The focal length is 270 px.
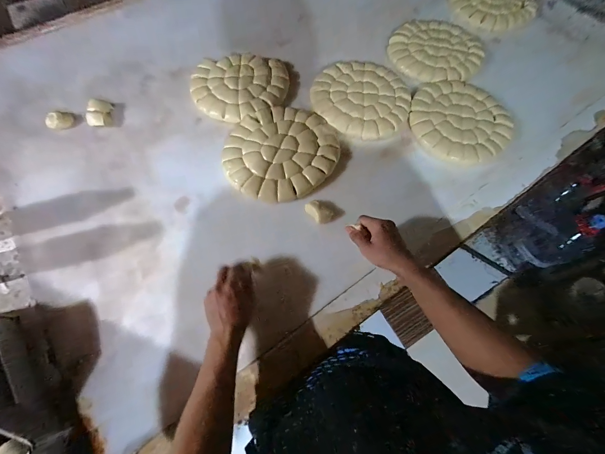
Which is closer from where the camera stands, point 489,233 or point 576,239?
point 576,239

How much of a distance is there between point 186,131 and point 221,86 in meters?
0.154

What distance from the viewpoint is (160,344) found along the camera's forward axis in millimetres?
496

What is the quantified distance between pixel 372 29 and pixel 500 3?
0.412m

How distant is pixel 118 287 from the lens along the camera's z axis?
0.529 m

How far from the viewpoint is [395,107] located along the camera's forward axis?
724mm

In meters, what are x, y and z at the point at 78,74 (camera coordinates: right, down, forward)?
(-0.607, -0.412, 0.731)

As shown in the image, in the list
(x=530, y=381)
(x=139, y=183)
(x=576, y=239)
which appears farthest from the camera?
(x=576, y=239)

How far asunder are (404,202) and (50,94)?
0.939 metres

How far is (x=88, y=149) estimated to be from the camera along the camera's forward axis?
0.654 metres

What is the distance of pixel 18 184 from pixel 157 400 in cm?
57.5

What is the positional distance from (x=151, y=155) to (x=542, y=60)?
1449 mm

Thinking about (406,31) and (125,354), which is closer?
(125,354)

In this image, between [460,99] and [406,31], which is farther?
[406,31]

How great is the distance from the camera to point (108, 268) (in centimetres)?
54.0

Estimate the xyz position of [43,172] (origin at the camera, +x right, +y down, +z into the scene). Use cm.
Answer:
(-59.9, -12.6, 62.4)

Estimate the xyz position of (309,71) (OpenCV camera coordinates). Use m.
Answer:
(0.019, -0.445, 0.771)

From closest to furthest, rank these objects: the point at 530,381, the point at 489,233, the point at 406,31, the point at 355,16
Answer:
the point at 530,381
the point at 406,31
the point at 355,16
the point at 489,233

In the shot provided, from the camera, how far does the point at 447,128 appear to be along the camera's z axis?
0.680m

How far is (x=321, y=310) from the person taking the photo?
0.535 m

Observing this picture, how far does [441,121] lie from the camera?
0.690 metres

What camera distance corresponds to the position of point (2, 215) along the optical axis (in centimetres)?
58.5

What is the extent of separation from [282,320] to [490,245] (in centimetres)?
157.8
